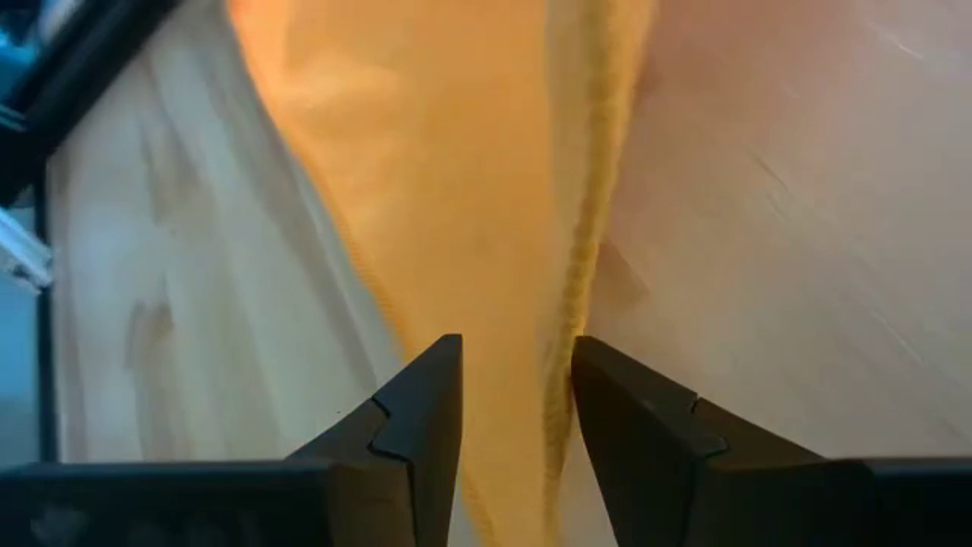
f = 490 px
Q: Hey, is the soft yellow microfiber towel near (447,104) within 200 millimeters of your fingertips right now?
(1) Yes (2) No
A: (1) Yes
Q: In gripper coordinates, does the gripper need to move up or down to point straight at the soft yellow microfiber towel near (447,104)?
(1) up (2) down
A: (1) up
